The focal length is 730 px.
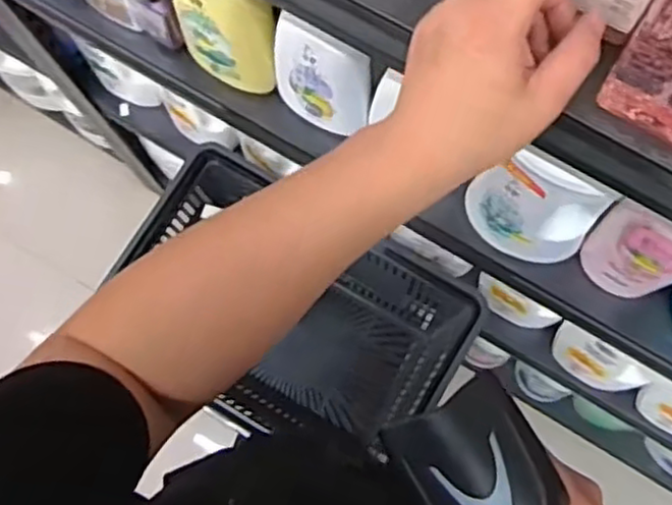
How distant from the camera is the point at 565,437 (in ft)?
5.368

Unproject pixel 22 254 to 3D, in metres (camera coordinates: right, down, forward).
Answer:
(-0.985, 0.005, 2.320)

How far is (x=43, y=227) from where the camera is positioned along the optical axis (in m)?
2.370

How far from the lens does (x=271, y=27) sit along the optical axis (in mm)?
720

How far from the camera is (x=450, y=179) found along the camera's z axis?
1.364ft

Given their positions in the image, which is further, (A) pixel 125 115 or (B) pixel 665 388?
(A) pixel 125 115

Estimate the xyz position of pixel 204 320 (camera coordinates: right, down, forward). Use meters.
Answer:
(-0.080, 0.041, 0.446)

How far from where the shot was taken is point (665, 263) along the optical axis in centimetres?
62.2

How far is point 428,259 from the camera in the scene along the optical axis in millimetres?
1037

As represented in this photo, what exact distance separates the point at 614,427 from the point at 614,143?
1037 millimetres

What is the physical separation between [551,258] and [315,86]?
0.299 meters

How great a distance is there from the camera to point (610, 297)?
0.763 meters

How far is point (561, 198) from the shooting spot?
64.6 centimetres

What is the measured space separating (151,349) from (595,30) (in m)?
0.317

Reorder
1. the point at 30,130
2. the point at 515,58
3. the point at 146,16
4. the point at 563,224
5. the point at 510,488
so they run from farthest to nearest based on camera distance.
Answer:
the point at 30,130, the point at 146,16, the point at 563,224, the point at 515,58, the point at 510,488

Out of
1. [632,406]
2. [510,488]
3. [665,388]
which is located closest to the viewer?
[510,488]

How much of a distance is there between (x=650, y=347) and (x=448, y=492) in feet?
1.702

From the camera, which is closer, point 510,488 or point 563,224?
point 510,488

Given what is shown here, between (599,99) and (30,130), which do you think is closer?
(599,99)

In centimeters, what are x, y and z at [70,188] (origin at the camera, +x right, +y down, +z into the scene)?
(-85.6, -20.5, 237.8)

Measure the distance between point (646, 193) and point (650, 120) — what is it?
0.210 feet

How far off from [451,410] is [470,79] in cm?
17.2

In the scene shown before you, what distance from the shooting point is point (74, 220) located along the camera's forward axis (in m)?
2.433
